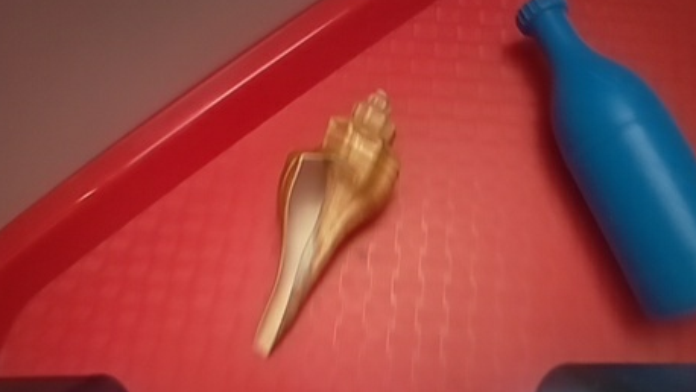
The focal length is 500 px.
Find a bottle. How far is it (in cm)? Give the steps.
Pixel: (645, 178)
Edge pixels: (575, 178), (677, 124)
Size in pixels = sqrt((677 - 575)**2 + (178 - 124)**2) = 115 px
True size ~ 3.3 cm
Distance from the camera = focal length * true size / size in pixels = 500 * 3.3 / 115 = 14.3 cm
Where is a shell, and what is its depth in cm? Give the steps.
Pixel: (335, 201)
Edge pixels: (278, 190), (345, 241)
Size in pixels = sqrt((345 - 278)**2 + (241 - 190)**2) = 84 px
True size ~ 2.6 cm
Distance from the camera = focal length * true size / size in pixels = 500 * 2.6 / 84 = 15.5 cm
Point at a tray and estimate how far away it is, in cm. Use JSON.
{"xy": [500, 331], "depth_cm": 15.9}
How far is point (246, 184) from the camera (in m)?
0.175
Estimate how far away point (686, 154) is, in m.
0.141
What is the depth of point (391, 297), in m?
0.163
